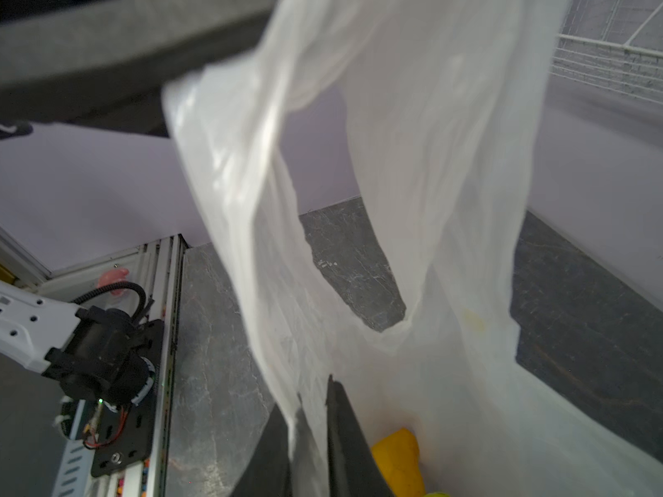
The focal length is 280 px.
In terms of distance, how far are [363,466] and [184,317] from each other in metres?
0.509

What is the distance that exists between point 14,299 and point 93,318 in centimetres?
7.2

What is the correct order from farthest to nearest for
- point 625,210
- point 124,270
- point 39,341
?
point 124,270
point 625,210
point 39,341

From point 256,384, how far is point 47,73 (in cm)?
42.0

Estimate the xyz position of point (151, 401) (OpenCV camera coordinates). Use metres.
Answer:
(-0.259, 0.205, 0.388)

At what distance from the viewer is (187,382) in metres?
0.412

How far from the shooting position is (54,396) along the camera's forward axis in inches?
16.03

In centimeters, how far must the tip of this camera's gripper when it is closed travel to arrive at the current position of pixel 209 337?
42.2

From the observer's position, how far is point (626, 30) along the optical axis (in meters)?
0.397

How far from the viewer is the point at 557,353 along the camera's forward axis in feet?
1.339

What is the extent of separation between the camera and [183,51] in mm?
45

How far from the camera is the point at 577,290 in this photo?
18.48 inches

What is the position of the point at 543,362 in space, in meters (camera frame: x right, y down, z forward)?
(0.281, 0.142, 0.401)

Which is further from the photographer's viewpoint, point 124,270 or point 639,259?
point 124,270

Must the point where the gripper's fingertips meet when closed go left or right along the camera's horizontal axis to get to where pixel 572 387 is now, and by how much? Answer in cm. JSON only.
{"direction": "right", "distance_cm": 30.8}

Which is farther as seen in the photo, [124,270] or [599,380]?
[124,270]

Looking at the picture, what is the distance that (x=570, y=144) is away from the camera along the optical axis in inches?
20.17

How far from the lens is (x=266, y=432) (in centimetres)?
7.1

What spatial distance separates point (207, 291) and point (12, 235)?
0.400 metres

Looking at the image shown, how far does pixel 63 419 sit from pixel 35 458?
4.4 centimetres

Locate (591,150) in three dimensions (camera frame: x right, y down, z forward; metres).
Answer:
(0.424, -0.152, 0.486)

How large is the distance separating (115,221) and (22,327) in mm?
350

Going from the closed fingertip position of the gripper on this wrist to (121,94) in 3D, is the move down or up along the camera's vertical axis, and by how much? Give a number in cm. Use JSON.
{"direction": "up", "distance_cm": 7.6}

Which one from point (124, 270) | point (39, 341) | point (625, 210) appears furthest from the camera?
point (124, 270)

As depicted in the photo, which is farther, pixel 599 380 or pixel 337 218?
pixel 337 218

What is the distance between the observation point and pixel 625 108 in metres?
0.434

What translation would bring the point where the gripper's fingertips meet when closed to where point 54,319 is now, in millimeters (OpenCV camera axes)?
(-298, 26, 192)
